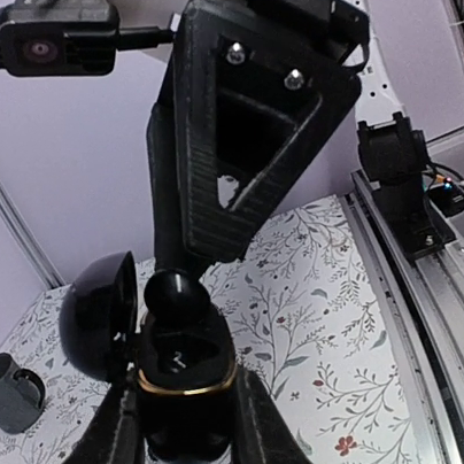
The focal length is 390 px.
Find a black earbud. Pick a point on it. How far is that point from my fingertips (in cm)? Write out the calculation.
Where the fingertips would meet: pixel (187, 387), depth ~ 9.4 cm
Black earbud: pixel (178, 300), depth ~ 9.7 cm
Ahead = object depth - fingertip depth = 9.7 - 9.4 = 0.3 cm
Right of the fingertips ~ -0.2 cm
Down from the fingertips ~ -2.3 cm
Straight-line distance = sqrt(ahead**2 + right**2 + down**2) = sqrt(0.3**2 + (-0.2)**2 + (-2.3)**2) = 2.3 cm
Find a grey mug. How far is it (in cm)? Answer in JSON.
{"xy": [9, 394], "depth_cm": 42.6}
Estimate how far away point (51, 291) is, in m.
0.878
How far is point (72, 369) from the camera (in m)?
0.541
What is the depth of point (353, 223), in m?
0.571
